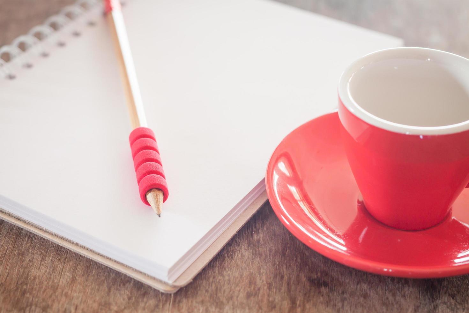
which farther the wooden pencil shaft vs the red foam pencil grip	The wooden pencil shaft.
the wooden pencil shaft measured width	8 millimetres.
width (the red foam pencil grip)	12 millimetres.
